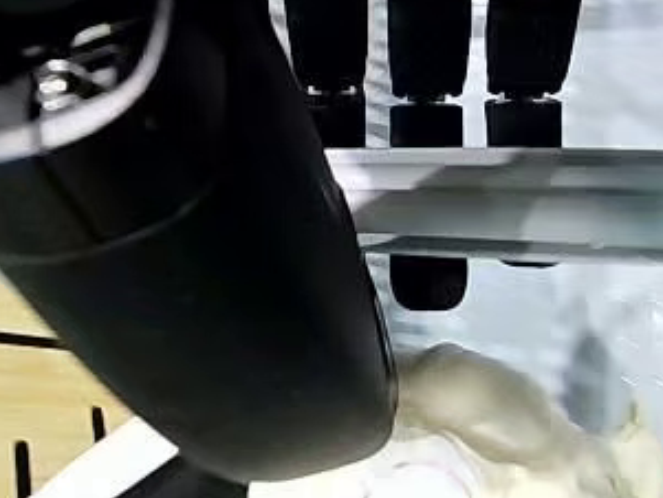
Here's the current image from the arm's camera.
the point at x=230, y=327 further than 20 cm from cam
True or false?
false
